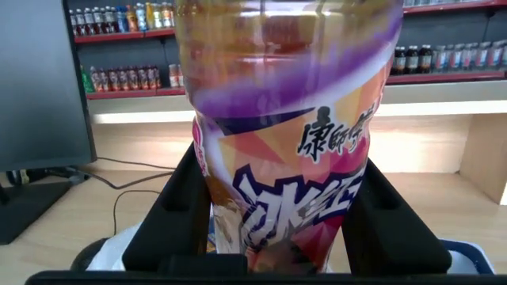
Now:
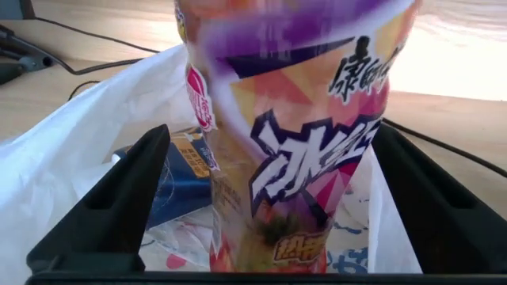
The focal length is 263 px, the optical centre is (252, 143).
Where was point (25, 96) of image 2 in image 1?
[78, 206]
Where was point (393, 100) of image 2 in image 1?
hidden
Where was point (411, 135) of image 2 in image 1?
hidden
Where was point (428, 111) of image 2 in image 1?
hidden
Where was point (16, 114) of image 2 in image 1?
[76, 221]
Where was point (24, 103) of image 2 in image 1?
[79, 212]
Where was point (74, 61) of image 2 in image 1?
[106, 173]
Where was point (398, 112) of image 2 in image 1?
hidden
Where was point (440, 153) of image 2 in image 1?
hidden
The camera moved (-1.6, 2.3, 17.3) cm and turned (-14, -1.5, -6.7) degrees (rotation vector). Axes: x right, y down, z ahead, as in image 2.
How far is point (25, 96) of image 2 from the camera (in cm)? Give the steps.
In image 1: (78, 206)
Lens distortion: small
Without the rotation = (78, 206) rotated by (14, 1.5, 6.7) degrees = (89, 121)
Parallax in x = 89 - 25 = 64 px
Pixels from centre = 89 - 252 = -163 px
Depth = (focal length × move right - pixels from centre × move ahead) / parallax = (263 × (-1.6) - (-163) × 17.3) / 64 = (-420.8 - (-2819.9)) / 64 = 2399.1 / 64 = 37.5 cm
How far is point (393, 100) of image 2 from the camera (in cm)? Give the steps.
In image 1: hidden, so can't triangulate
Estimated depth ≈ 36.7 cm
